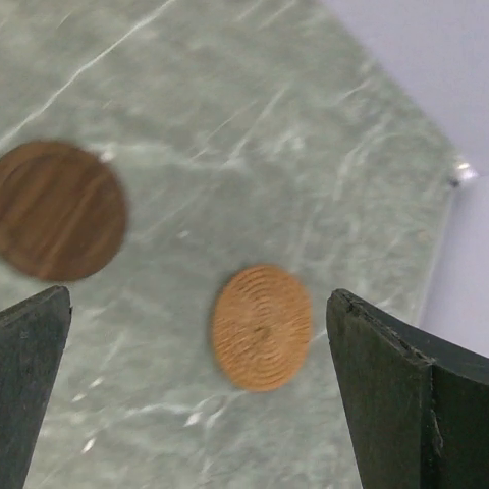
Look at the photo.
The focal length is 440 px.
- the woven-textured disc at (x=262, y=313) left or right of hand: right
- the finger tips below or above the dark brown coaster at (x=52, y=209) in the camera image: below
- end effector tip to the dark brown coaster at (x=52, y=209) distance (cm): 16.1
